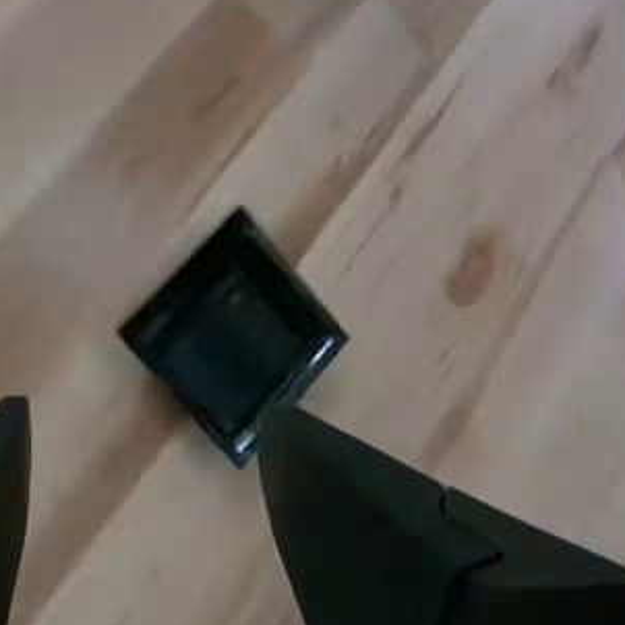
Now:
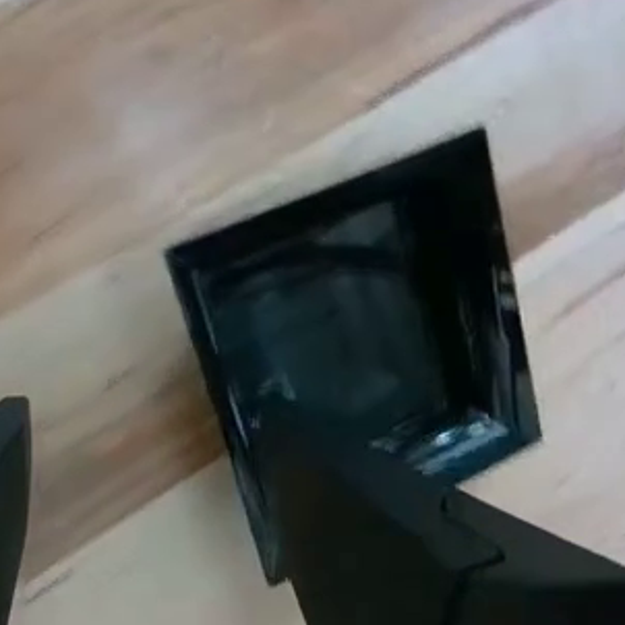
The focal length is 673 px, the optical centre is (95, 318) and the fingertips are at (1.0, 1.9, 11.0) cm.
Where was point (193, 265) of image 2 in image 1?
[129, 334]
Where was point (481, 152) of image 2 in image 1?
[246, 220]
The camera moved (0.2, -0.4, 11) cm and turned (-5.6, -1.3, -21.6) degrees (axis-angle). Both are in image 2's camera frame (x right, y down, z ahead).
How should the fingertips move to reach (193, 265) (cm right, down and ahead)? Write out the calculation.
In image 1: (129, 334)
Lens distortion: small
Corrected for the turn = (129, 334) rotated by (5.6, 1.3, 21.6) degrees = (148, 284)
Shift in x = 148 − 193 = -45 px
Pixels from centre = 148 − 95 = 53 px
Depth = (focal length × move right − pixels from centre × move ahead) / shift = (673 × 0.2 − 53 × 11) / (-45) = (134.6 − 583) / (-45) = -448.4 / (-45) = 10.0 cm
Right of the camera = (x − centre x) × depth / focal length = (193 − 95) × 10.0 / 673 = 1.5 cm
Down from the camera = (y − centre y) × depth / focal length = (265 − 318) × 10.0 / 673 = -0.8 cm
Offset = (right, down, depth) − fingertips = (1.5, -0.8, 10.0) − (1.0, 1.9, 11.0) = (0.5, -2.7, -1.0) cm
Would the fingertips close on that exact spot? no
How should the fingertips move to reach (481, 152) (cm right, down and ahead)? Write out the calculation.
In image 1: (246, 220)
Lens distortion: small
Corrected for the turn = (246, 220) rotated by (5.6, 1.3, 21.6) degrees = (303, 220)
Shift in x = 303 − 481 = -178 px
Pixels from centre = 303 − 95 = 208 px
Depth = (focal length × move right − pixels from centre × move ahead) / shift = (673 × 0.2 − 208 × 11) / (-178) = (134.6 − 2288) / (-178) = -2153.4 / (-178) = 12.1 cm
Right of the camera = (x − centre x) × depth / focal length = (481 − 95) × 12.1 / 673 = 6.9 cm
Down from the camera = (y − centre y) × depth / focal length = (152 − 318) × 12.1 / 673 = -3.0 cm
Offset = (right, down, depth) − fingertips = (6.9, -3.0, 12.1) − (1.0, 1.9, 11.0) = (5.9, -4.9, 1.1) cm
Would the fingertips close on that exact spot? no
